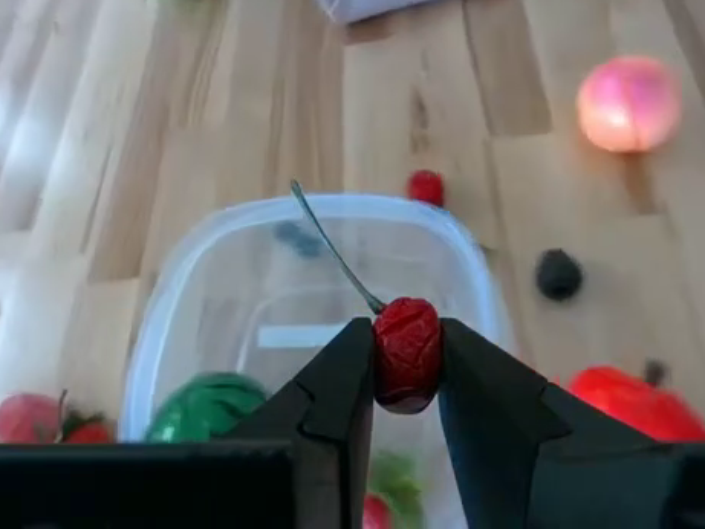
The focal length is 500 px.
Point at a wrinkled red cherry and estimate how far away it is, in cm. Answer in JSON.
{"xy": [406, 324], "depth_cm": 9.6}
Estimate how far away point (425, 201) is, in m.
0.279
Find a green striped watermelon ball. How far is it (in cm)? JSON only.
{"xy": [222, 396], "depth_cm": 21.2}
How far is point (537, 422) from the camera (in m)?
0.063
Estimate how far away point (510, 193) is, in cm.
28.7
